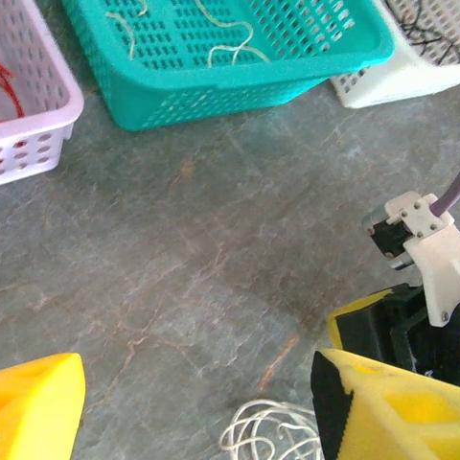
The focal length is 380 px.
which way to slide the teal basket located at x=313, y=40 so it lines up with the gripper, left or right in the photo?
left
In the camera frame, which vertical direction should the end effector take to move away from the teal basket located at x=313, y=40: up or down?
down
